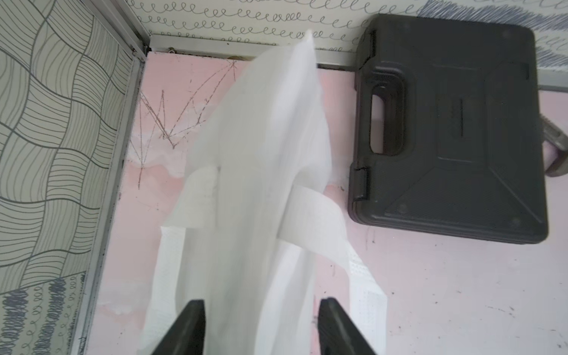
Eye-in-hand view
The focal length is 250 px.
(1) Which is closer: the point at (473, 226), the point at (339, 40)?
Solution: point at (473, 226)
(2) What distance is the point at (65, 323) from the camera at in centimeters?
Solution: 31.7
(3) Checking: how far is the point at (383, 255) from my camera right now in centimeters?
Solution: 32.9
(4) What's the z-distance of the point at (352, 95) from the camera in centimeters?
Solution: 35.5
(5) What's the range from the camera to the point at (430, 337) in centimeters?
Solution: 31.8
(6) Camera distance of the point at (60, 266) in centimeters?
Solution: 29.6
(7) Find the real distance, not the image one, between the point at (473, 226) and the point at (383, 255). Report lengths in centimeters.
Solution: 9.8
